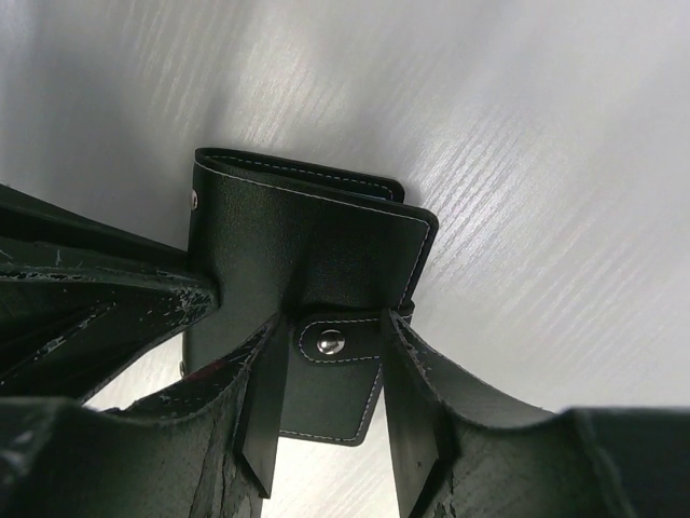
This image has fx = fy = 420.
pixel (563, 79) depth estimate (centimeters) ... 13
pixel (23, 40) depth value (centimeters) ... 13
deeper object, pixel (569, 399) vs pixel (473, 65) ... pixel (569, 399)
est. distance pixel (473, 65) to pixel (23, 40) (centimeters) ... 14
